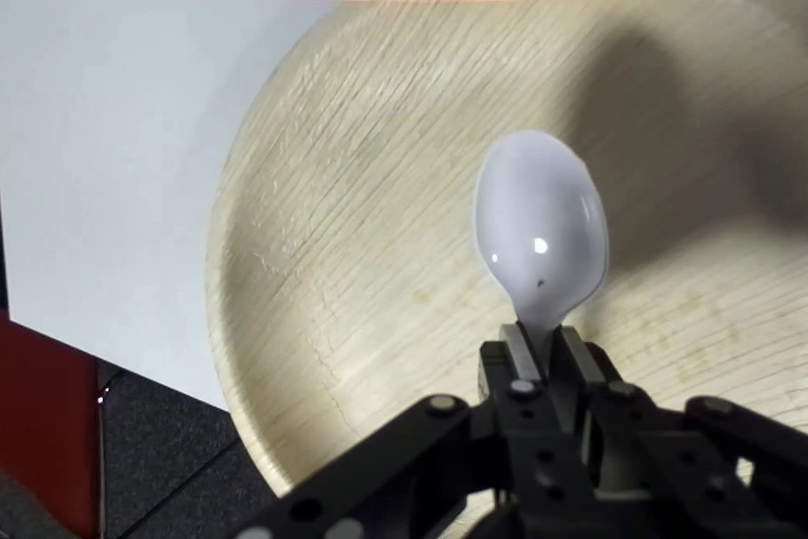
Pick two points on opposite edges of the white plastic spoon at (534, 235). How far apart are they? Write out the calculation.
Physical span ≈ 3.8 cm
Edges: (486, 264), (599, 196)
Span in the image = √((599 - 486)² + (264 - 196)²) = 132 px
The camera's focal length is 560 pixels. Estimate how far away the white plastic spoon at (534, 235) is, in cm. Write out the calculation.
Depth = focal length × physical span / span in the image = 560 × 3.8 / 132 = 16.1 cm
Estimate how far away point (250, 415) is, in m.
0.24
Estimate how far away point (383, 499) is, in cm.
9.5
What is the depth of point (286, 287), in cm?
23.9
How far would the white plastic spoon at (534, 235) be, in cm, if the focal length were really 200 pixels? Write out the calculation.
Depth = focal length × physical span / span in the image = 200 × 3.8 / 132 = 5.8 cm
